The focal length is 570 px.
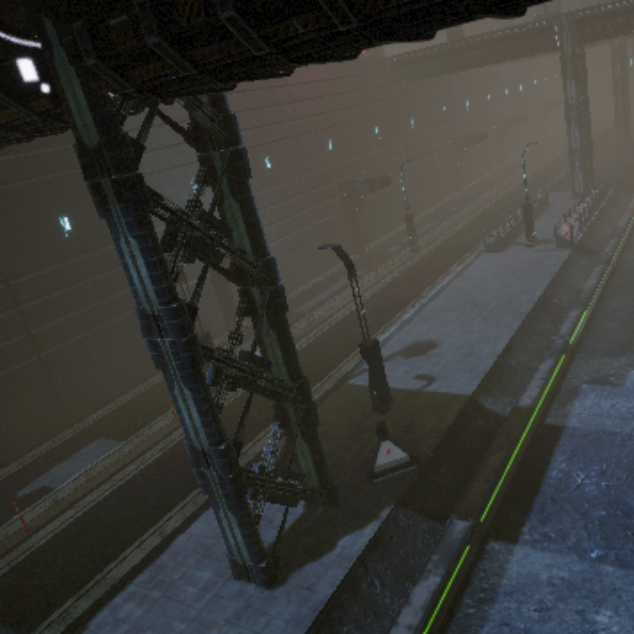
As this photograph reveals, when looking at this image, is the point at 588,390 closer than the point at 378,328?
Yes

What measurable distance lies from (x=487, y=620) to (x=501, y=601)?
57 cm

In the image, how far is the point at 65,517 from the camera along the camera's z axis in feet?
58.3

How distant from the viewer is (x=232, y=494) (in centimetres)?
1193

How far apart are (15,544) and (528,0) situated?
18136 millimetres

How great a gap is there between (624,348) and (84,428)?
20.7 metres

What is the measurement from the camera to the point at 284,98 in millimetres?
32482

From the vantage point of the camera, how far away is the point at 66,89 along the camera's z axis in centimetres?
975

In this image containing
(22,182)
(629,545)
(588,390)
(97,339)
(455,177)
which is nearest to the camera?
(629,545)

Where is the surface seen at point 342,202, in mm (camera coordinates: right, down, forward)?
(1853, -7512, 36959)

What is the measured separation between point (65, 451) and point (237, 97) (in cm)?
1857

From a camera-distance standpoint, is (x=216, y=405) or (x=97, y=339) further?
(x=97, y=339)

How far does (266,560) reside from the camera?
41.7ft

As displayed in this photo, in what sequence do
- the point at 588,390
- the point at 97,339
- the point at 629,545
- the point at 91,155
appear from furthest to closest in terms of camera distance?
the point at 97,339 → the point at 588,390 → the point at 629,545 → the point at 91,155

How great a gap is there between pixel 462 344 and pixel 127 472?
1237cm

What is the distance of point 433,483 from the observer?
15.3 metres

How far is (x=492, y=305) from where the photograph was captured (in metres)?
24.4

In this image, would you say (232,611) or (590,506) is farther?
(590,506)

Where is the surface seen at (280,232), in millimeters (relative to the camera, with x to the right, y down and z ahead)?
(-1867, -4803, 32509)

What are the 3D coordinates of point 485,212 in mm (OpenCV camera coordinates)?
(12668, -7807, 40993)

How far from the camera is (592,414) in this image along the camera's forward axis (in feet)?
56.0

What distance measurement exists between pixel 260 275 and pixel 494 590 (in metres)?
8.61

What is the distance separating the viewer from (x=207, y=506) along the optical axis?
53.6 ft
